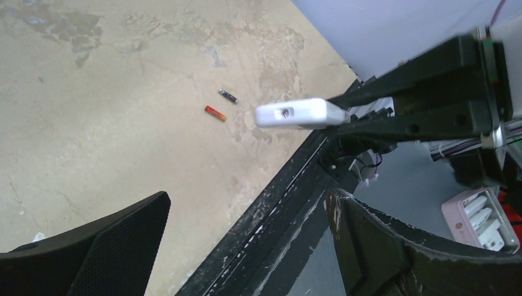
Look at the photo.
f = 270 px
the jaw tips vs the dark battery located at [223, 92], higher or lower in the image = lower
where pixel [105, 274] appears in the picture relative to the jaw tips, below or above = below
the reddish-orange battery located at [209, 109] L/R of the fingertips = left
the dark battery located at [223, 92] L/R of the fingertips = left
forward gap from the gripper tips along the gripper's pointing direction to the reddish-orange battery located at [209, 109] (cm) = 31.2
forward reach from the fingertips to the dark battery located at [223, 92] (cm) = 36.0
